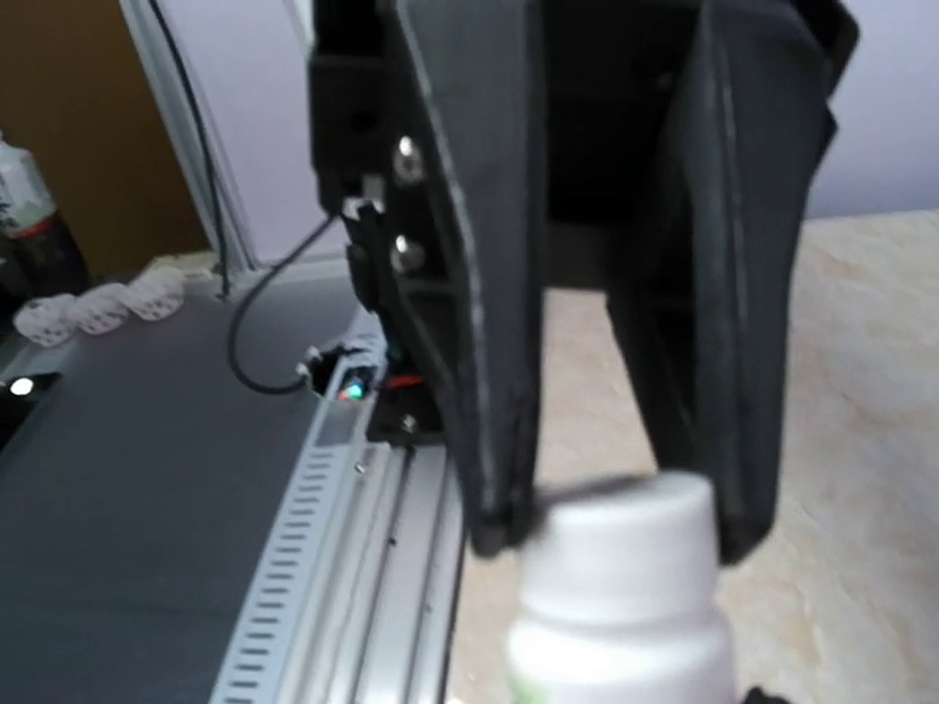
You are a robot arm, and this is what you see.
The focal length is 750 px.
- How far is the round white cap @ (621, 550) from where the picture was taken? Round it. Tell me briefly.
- Maybe 8 cm.
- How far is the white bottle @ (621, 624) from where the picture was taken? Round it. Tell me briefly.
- 8 cm, roughly.
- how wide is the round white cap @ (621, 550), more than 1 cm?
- Yes.
